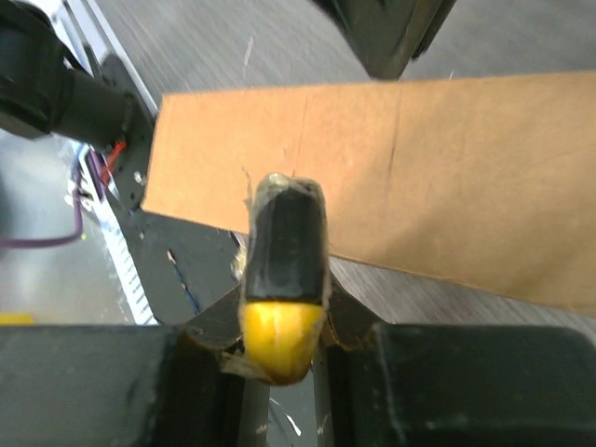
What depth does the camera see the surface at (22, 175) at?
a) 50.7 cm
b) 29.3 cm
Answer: a) 50.7 cm
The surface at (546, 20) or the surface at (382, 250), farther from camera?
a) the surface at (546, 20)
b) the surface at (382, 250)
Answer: a) the surface at (546, 20)
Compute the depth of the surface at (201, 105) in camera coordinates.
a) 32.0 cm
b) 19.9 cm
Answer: b) 19.9 cm
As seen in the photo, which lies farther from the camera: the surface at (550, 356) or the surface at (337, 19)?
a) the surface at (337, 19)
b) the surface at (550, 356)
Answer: a) the surface at (337, 19)
